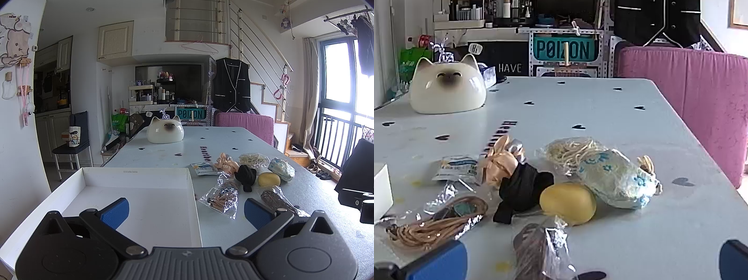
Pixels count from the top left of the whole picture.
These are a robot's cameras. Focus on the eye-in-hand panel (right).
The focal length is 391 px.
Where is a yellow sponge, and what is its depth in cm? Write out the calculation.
Pixel: (568, 202)
Opposite edges: (543, 191), (595, 213)
Apparent size = √((595 − 543)² + (213 − 191)²) = 56 px
Real size ≈ 5.9 cm
Depth = focal length × real size ÷ apparent size = 391 × 5.9 ÷ 56 = 41.2 cm
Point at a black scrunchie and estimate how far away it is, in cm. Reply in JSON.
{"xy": [521, 189], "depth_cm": 41.8}
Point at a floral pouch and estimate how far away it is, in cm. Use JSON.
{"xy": [618, 179], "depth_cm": 41.3}
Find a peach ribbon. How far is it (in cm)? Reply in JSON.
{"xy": [496, 162], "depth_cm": 47.6}
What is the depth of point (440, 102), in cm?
78.4
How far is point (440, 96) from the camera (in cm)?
78.1
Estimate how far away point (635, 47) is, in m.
1.929
